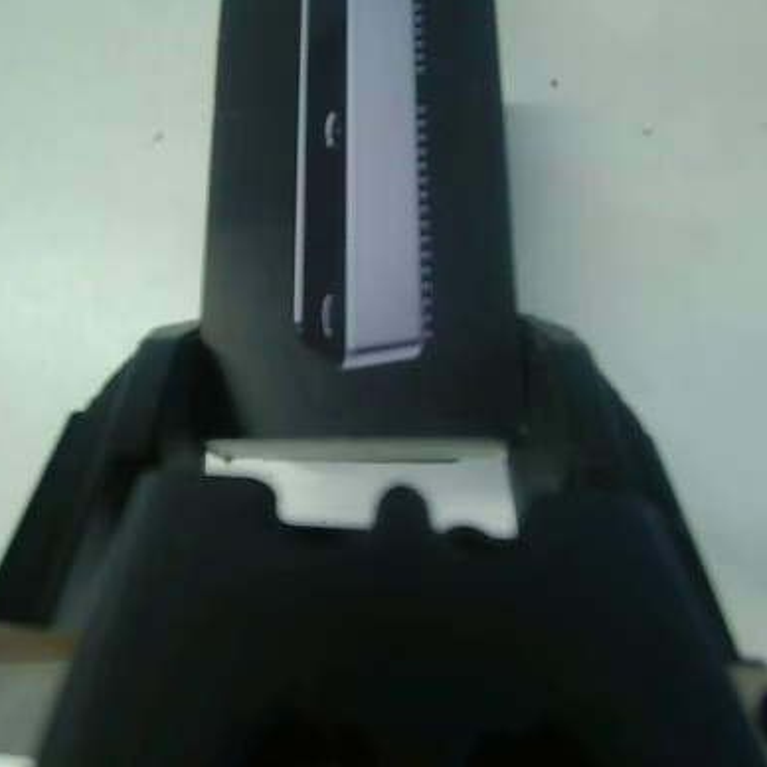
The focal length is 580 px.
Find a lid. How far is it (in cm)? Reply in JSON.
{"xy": [362, 161], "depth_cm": 10.4}
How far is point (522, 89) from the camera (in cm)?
17.6
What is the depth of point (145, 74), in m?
0.175
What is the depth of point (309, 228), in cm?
10.3
